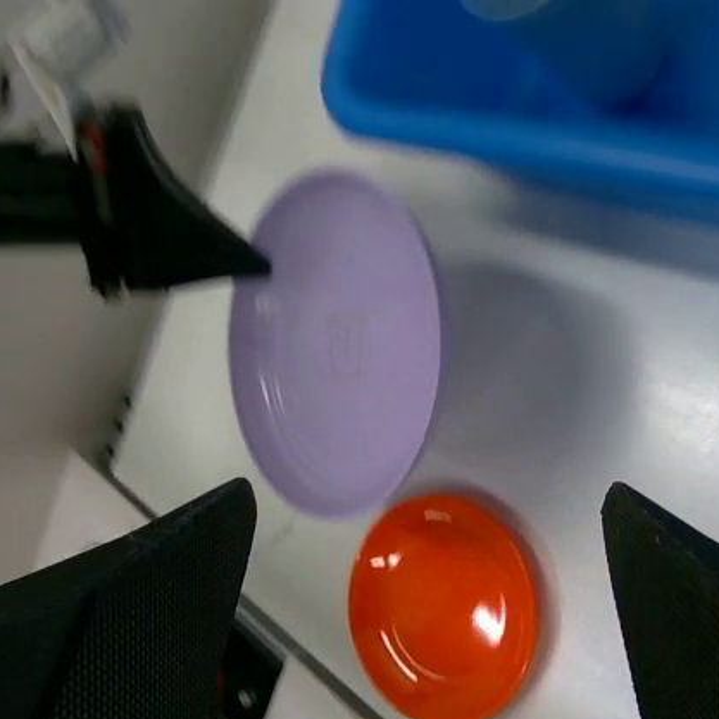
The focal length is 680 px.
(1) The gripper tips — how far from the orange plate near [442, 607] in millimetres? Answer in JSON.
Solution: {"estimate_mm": 328}
